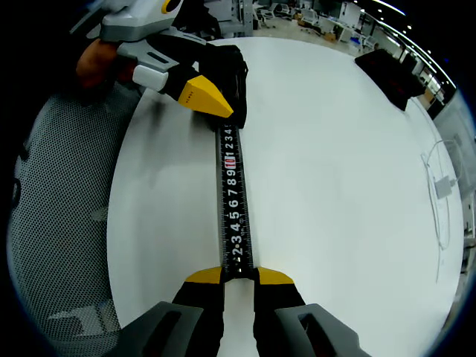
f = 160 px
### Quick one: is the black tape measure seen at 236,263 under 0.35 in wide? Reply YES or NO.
NO

